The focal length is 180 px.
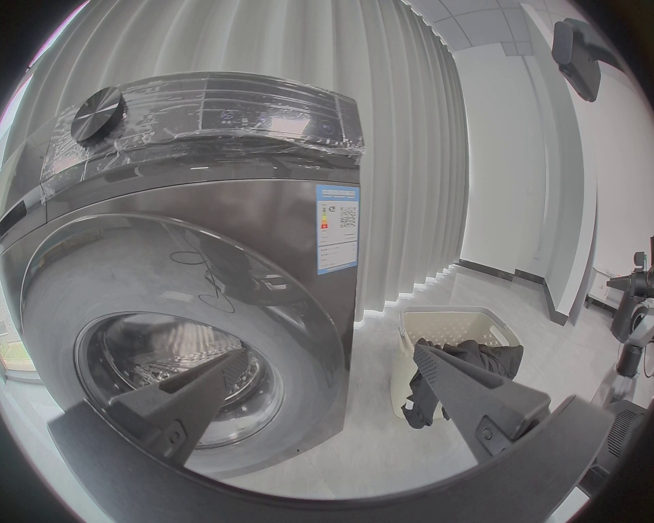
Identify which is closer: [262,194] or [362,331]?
[262,194]

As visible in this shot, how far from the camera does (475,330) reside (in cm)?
53.7

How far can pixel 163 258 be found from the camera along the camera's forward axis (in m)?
0.105

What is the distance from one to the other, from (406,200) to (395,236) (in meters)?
0.234

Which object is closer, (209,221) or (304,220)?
(209,221)

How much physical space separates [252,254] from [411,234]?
124.4cm

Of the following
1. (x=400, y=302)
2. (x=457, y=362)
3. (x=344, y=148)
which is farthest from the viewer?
(x=400, y=302)

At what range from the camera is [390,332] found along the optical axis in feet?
3.092

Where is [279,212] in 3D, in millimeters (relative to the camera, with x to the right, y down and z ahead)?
(-49, -50, 176)

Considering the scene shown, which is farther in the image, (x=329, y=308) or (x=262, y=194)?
(x=329, y=308)

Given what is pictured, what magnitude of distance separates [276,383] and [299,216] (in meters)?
0.230

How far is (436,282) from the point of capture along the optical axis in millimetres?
1541

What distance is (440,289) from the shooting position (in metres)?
1.403

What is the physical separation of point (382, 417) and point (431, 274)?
1380 millimetres

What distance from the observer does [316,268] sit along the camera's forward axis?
0.221m

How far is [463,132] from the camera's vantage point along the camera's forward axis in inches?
53.63

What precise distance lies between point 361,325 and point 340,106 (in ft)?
3.415

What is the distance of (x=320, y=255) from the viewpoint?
0.218 meters

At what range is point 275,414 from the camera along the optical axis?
22.6cm

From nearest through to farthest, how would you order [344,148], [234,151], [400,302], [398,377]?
1. [234,151]
2. [344,148]
3. [398,377]
4. [400,302]

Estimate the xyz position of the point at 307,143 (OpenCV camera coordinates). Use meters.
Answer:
(-0.020, -0.121, 0.160)

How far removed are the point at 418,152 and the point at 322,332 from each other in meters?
1.288

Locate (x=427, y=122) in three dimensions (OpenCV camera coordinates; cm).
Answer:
(71.4, -97.9, 94.2)
